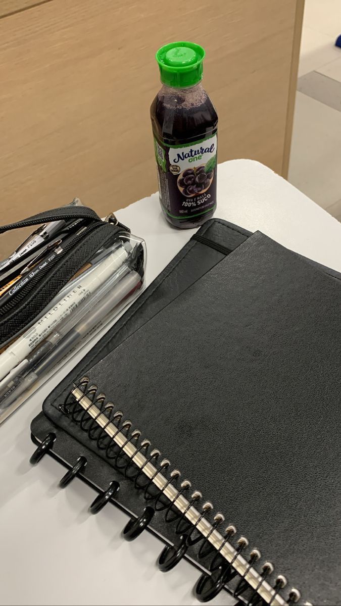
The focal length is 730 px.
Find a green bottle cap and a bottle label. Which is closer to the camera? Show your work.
Green bottle cap: pixel (181, 63), depth ~ 59.0 cm
Bottle label: pixel (187, 178), depth ~ 65.7 cm
Compare the depths: 59.0 < 65.7
Answer: green bottle cap
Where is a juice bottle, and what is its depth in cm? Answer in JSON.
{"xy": [185, 136], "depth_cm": 62.8}
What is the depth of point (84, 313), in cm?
62.2
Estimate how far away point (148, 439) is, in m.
0.544
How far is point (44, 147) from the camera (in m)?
0.885
